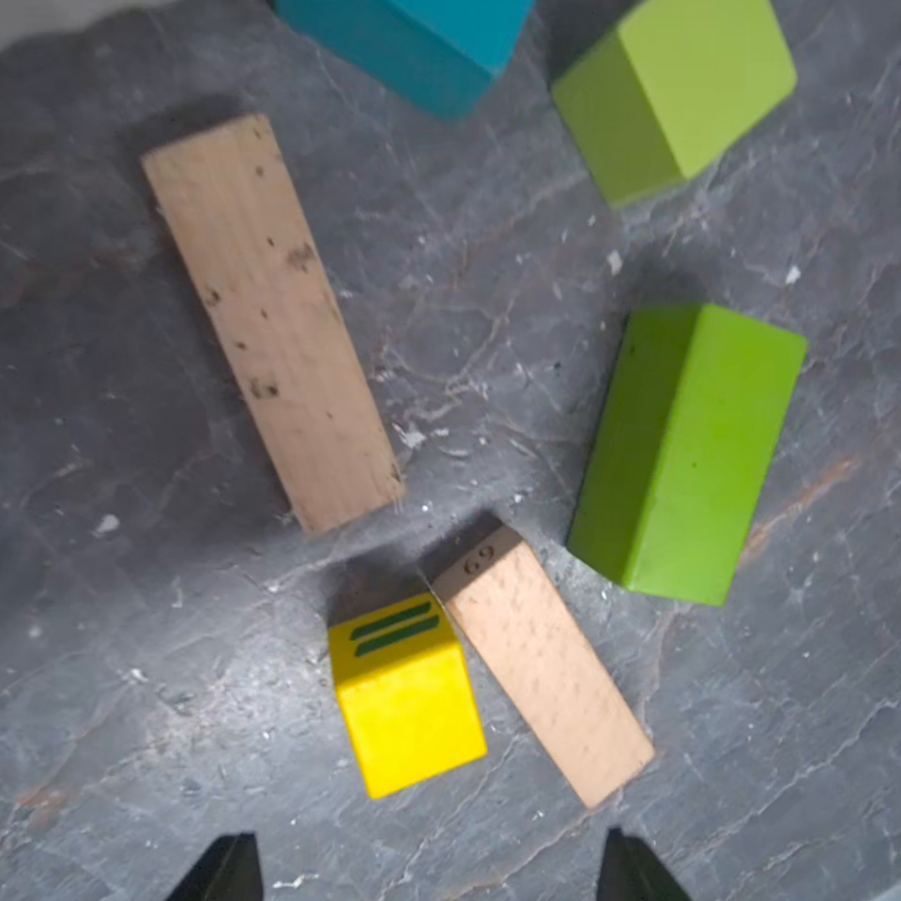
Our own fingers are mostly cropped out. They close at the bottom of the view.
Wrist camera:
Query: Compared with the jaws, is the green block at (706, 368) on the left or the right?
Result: right
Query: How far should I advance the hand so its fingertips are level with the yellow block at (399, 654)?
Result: 0.046m
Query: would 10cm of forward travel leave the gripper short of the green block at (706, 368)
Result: nope
